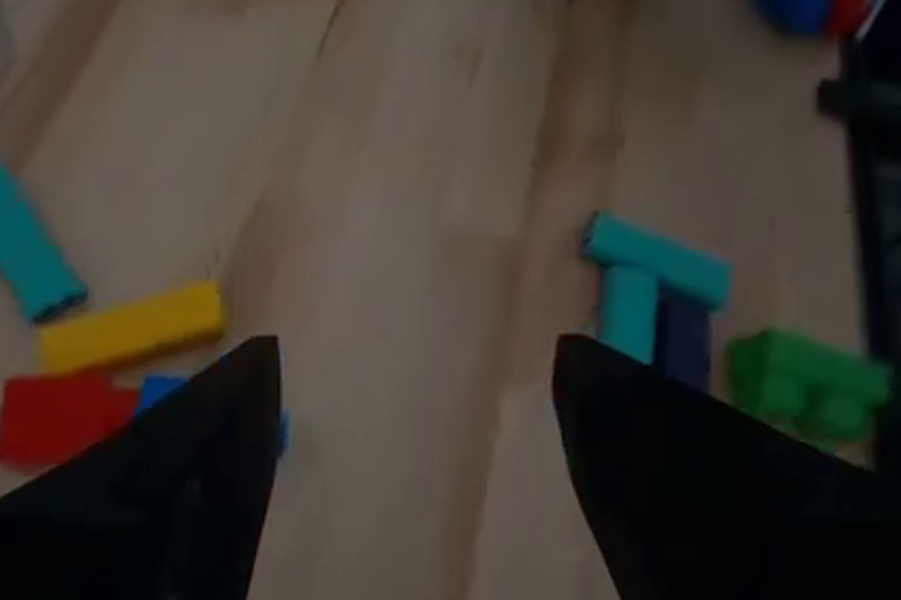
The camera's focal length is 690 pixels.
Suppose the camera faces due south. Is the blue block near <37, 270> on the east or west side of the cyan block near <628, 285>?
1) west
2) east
2)
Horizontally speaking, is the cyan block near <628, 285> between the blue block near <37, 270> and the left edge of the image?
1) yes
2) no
2)
